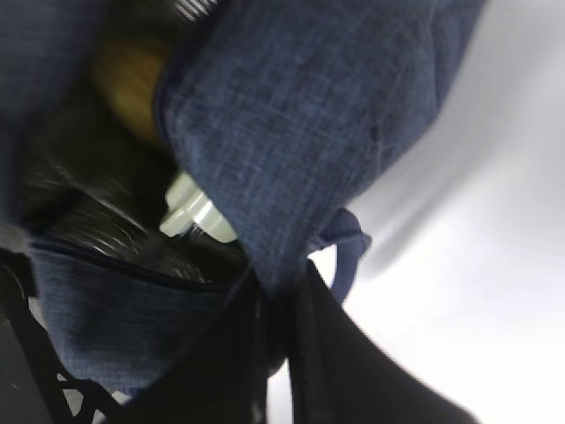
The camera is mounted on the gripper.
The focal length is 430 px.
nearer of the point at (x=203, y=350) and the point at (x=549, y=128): The point at (x=203, y=350)
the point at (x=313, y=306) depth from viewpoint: 9.1 cm
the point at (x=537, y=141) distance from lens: 23.6 cm
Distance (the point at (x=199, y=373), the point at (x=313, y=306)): 3.0 cm
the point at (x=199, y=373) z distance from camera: 6.8 cm
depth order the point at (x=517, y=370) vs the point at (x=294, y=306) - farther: The point at (x=517, y=370)
